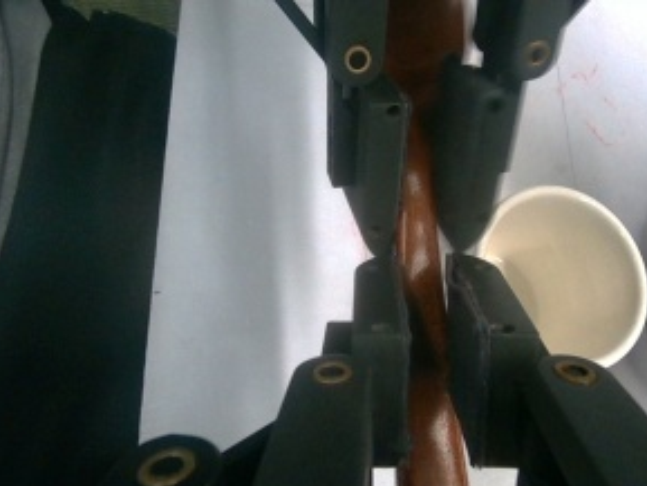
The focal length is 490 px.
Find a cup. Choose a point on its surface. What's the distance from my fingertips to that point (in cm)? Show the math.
Where the fingertips would meet: pixel (418, 296), depth ~ 11.2 cm
Cup: pixel (560, 247), depth ~ 19.0 cm
Forward = object depth - fingertip depth = 19.0 - 11.2 = 7.8 cm
Right of the fingertips ~ 6.2 cm
Down from the fingertips ~ -1.5 cm
Straight-line distance = sqrt(forward**2 + right**2 + down**2) = sqrt(7.8**2 + 6.2**2 + (-1.5)**2) = 10.1 cm
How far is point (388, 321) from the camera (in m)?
0.08
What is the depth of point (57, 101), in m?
0.28
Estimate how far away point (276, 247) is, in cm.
21.2
